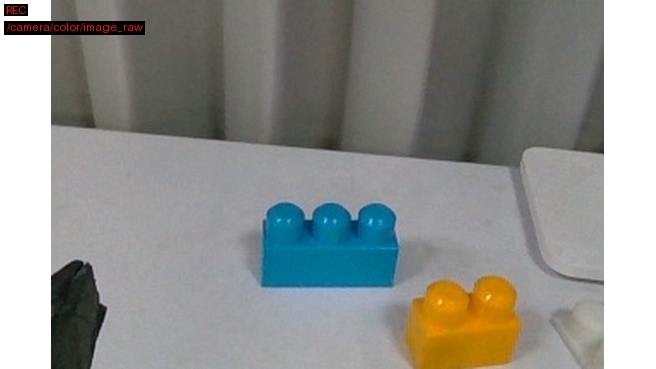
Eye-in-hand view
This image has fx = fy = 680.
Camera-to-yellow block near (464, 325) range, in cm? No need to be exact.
Approximately 42 cm.
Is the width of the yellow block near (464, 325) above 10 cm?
nope
